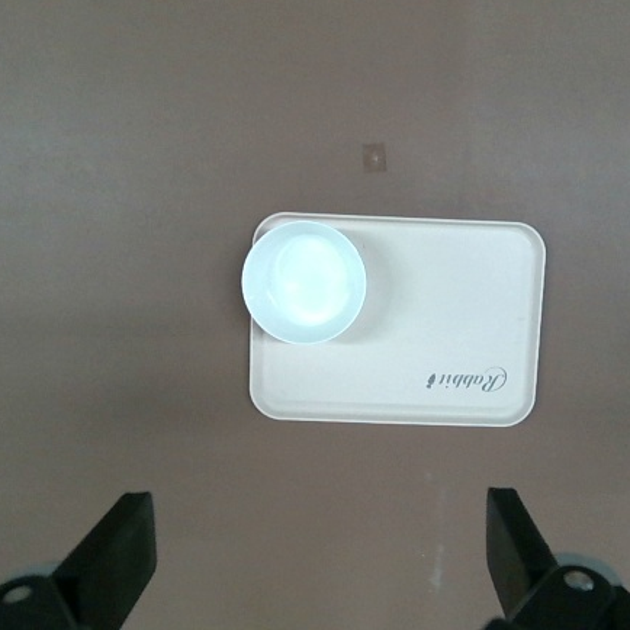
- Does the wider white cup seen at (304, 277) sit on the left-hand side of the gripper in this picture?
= yep
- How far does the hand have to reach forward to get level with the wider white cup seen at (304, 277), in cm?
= 42
